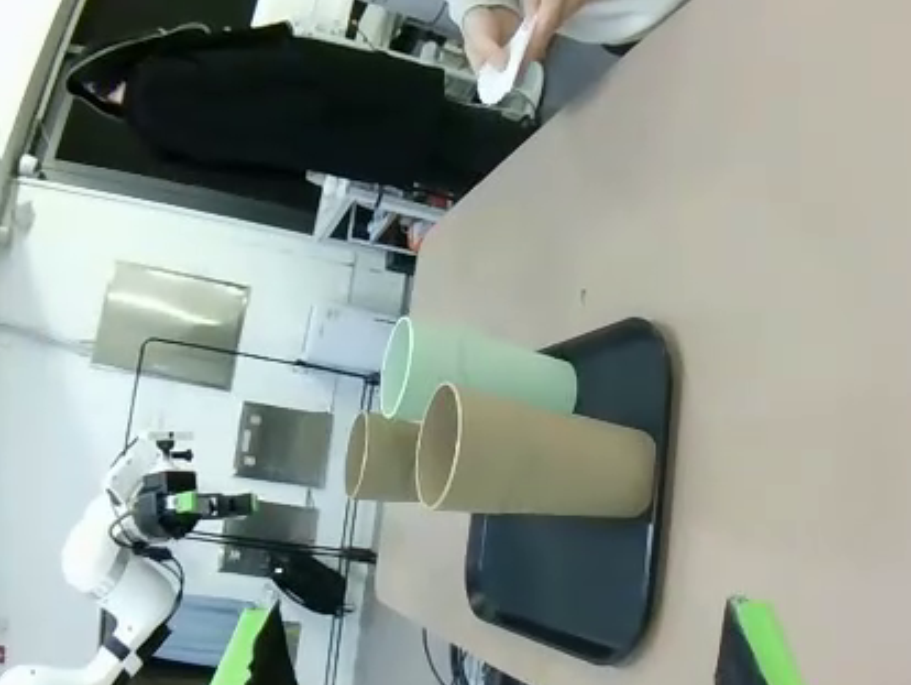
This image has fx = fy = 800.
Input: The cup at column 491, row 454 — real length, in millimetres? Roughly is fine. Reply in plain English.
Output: I'd guess 167 mm.
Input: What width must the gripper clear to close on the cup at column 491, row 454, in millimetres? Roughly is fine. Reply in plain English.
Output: About 67 mm, judging by the image.
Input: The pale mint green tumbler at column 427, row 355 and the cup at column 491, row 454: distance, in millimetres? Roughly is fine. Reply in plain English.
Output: Somewhere around 153 mm.
